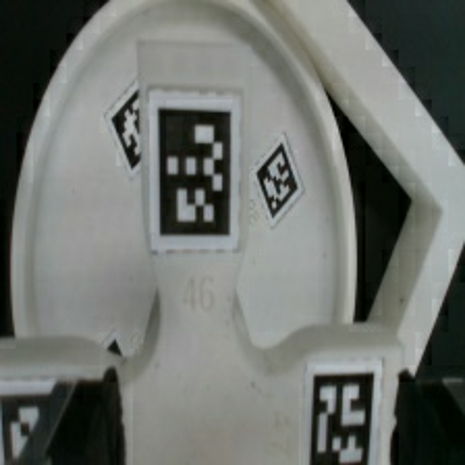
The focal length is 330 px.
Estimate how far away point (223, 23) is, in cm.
19.1
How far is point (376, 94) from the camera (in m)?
0.187
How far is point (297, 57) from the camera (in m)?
0.190
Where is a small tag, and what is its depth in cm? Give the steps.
Location: (277, 179)
Edge pixels: (257, 186), (297, 173)
Apparent size = sqrt((297 - 257)^2 + (186 - 173)^2) = 42 px
Actual size ≈ 2.6 cm
Distance = focal length * actual size / apparent size = 330 * 2.6 / 42 = 20.4 cm
